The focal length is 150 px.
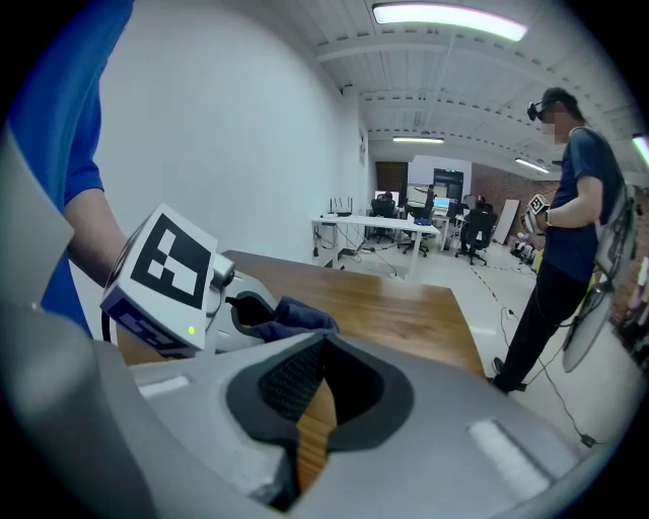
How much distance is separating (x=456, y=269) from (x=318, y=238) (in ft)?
8.078

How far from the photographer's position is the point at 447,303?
1.171 ft

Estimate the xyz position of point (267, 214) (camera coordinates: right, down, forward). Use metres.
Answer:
(-0.414, -0.310, 1.031)

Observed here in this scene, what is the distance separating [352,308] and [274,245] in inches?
36.76

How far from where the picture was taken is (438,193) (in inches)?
166.95

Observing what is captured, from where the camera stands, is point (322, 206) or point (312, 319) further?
point (322, 206)

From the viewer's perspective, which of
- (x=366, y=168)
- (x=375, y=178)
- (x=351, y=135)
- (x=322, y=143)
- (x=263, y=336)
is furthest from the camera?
(x=375, y=178)

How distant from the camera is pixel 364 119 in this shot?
2.360 meters

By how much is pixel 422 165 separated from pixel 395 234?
2.718 meters

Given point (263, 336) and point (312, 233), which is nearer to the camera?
point (263, 336)

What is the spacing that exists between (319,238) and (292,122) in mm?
1193

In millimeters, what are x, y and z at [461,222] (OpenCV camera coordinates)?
(3128, -813, 2787)

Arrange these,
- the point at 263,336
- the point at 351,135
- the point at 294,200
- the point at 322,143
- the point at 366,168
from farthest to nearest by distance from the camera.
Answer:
the point at 366,168 → the point at 351,135 → the point at 322,143 → the point at 294,200 → the point at 263,336

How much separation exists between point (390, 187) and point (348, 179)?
3204 millimetres

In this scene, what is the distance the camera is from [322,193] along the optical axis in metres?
1.778

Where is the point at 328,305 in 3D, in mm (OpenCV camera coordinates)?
(7, 122, 380)

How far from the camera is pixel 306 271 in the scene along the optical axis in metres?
0.562

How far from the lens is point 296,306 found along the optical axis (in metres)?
0.167

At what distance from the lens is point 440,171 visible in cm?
395.1

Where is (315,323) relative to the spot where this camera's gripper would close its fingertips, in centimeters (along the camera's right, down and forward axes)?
(-0.4, 2.1, 5.7)

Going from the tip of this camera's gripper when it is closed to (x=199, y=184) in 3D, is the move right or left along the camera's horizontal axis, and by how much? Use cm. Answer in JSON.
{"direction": "left", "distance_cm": 59.6}

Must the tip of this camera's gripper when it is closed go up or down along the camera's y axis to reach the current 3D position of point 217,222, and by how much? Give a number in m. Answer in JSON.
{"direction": "up", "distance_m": 0.240}

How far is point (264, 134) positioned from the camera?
2.749ft

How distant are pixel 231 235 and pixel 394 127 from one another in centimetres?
471.3

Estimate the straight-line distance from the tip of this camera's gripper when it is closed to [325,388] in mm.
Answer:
168

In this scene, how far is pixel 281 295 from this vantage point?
1.378 feet

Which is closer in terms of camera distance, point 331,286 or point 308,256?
point 331,286
